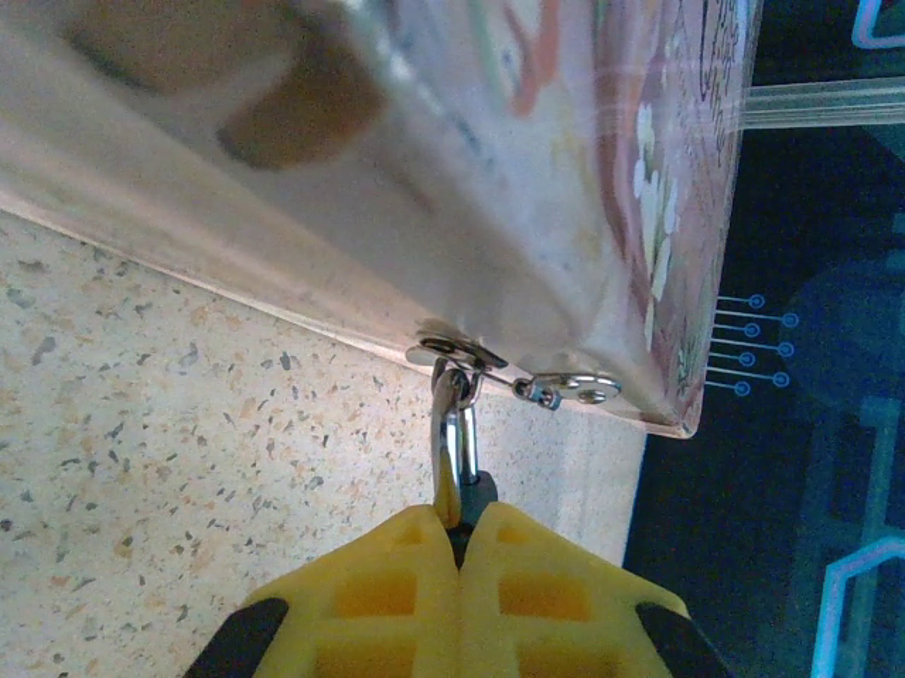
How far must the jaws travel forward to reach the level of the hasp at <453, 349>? 12 millimetres.
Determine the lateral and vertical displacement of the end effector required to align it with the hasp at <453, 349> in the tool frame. 1 millimetre left / 30 millimetres up.
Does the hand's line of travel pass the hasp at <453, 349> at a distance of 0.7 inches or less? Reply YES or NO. NO.
